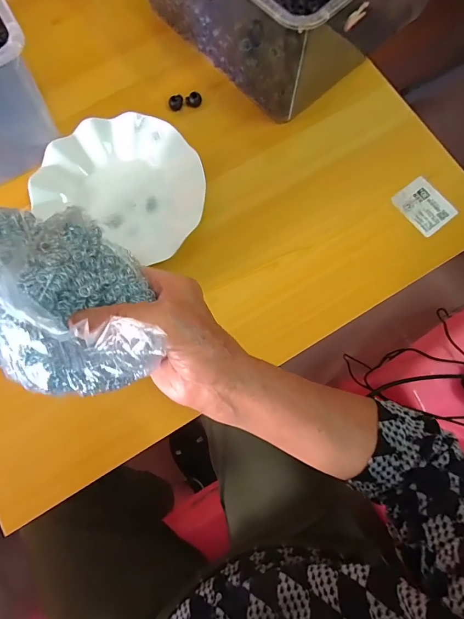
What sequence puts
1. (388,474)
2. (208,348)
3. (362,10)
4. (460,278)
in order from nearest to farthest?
(208,348)
(388,474)
(362,10)
(460,278)

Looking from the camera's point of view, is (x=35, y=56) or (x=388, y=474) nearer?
(x=388, y=474)

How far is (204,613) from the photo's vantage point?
339 mm

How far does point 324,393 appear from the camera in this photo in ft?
0.903

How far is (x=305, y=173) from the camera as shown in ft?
1.399

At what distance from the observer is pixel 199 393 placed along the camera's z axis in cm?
24.4

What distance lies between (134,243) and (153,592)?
445mm

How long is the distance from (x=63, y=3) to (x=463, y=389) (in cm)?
75.5

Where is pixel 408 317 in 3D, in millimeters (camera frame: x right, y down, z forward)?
(419, 19, 874)

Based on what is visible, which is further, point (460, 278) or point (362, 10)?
point (460, 278)

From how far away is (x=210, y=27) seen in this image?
1.298 ft

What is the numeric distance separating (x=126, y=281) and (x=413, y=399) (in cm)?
46.9

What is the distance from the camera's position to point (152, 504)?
0.556m

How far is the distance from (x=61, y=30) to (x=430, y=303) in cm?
86.8

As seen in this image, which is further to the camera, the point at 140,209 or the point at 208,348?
the point at 140,209

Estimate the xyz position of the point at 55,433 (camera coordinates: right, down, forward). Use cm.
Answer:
(-17.3, 12.2, 36.0)

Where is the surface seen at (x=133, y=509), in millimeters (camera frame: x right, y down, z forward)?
(-142, 288, 529)

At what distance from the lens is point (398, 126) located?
0.422m

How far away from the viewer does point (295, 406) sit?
0.838 ft

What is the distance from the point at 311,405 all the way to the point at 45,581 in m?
0.397

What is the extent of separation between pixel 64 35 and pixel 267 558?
657 millimetres

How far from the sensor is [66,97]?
0.471m

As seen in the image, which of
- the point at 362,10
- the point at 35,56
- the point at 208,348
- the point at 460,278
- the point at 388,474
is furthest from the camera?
the point at 460,278
